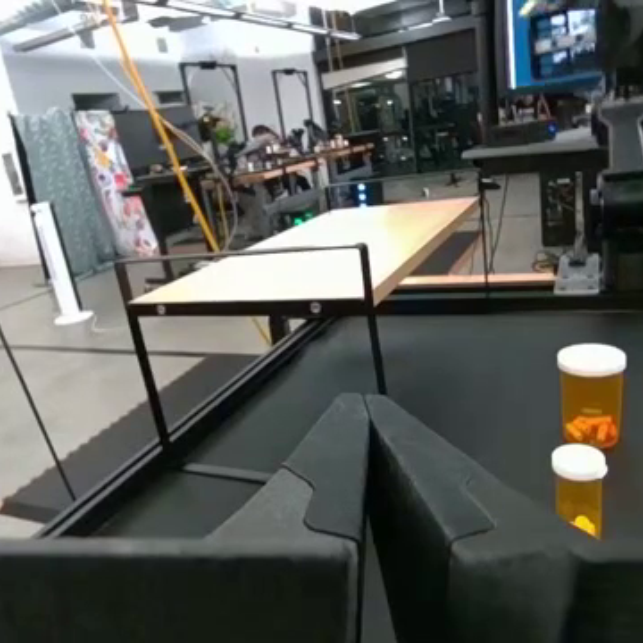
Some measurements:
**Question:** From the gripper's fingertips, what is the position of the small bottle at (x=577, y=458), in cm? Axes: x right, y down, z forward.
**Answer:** (13.8, 5.2, 20.6)

